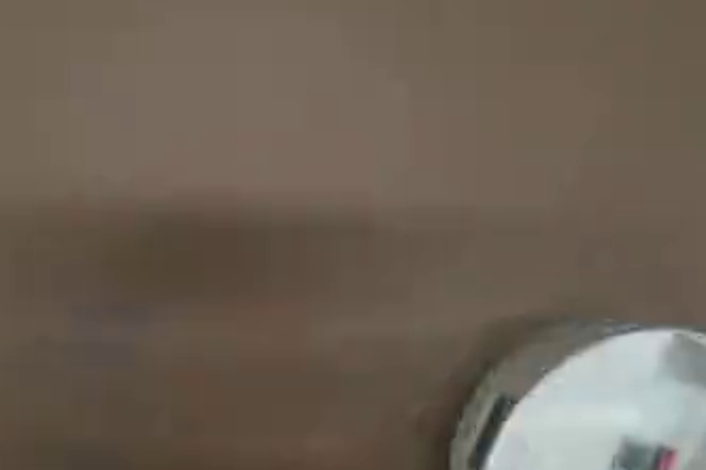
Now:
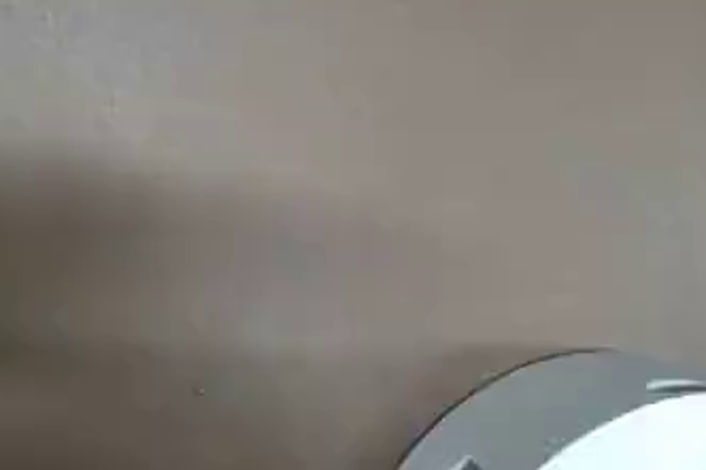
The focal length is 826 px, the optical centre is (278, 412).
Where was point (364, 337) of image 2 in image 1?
[432, 326]
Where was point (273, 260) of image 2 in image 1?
[369, 291]
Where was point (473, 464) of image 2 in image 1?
[503, 393]
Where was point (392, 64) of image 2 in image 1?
[421, 168]
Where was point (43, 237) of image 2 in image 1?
[242, 301]
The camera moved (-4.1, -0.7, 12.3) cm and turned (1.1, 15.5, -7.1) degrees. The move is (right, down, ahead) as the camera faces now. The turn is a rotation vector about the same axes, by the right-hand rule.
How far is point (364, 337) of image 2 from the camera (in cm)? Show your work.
Same point in image 1: (432, 326)
Lens distortion: small
Without the rotation = (432, 326) rotated by (-1.1, -15.5, 7.1) degrees = (215, 349)
Disparity in x = 215 − 364 = -149 px
Pixels from centre = 215 − 278 = -63 px
Depth = (focal length × move right − pixels from centre × move ahead) ÷ disparity = (826 × (-4.1) − (-63) × 12.3) ÷ (-149) = (-3386.6 − (-774.9)) ÷ (-149) = -2611.7 ÷ (-149) = 17.5 cm
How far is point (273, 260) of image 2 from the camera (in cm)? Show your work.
Same point in image 1: (369, 291)
Lens distortion: small
Without the rotation = (369, 291) rotated by (-1.1, -15.5, 7.1) degrees = (158, 305)
Disparity in x = 158 − 273 = -115 px
Pixels from centre = 158 − 278 = -120 px
Depth = (focal length × move right − pixels from centre × move ahead) ÷ disparity = (826 × (-4.1) − (-120) × 12.3) ÷ (-115) = (-3386.6 − (-1476)) ÷ (-115) = -1910.6 ÷ (-115) = 16.6 cm
